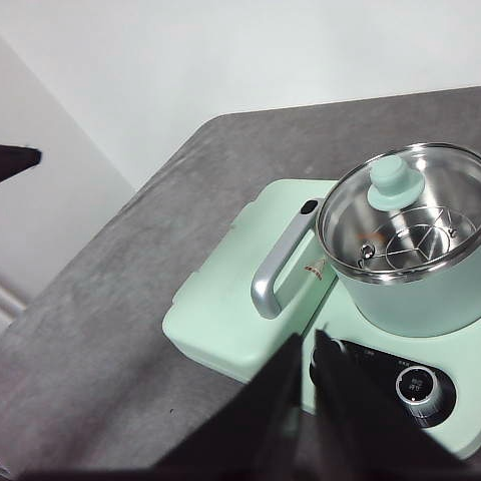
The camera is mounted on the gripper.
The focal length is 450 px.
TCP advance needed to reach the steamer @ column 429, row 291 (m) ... 0.206
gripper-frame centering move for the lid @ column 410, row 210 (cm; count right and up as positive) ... (8.4, -3.9)
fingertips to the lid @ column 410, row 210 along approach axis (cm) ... 24.5
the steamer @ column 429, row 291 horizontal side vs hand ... right
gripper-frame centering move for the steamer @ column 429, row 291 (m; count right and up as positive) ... (0.094, -0.091)
